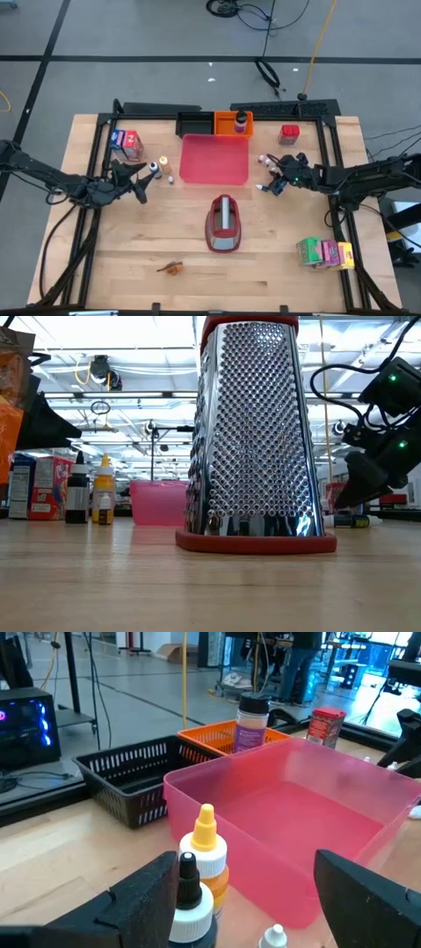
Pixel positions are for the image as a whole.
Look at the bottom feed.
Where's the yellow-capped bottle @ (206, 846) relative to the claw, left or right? Left.
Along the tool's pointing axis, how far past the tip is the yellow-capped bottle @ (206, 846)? 5.6 cm.
